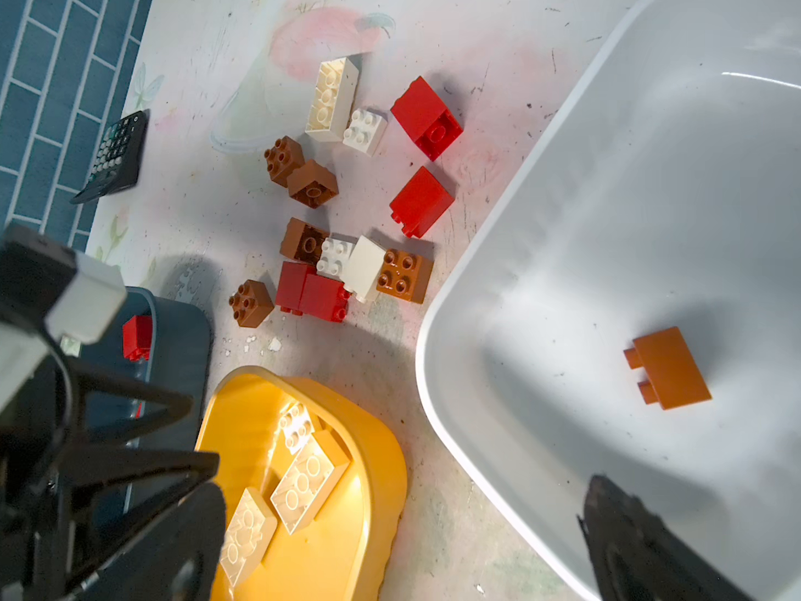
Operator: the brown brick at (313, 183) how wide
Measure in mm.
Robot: That'd be about 41 mm.
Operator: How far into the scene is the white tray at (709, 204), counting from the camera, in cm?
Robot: 19.7 cm from the camera.
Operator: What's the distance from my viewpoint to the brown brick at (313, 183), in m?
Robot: Its depth is about 0.333 m.
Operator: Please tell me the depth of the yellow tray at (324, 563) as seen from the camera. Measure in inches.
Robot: Looks like 11.3 in.
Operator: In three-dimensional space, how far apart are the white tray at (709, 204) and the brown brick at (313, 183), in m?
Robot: Approximately 0.279 m.
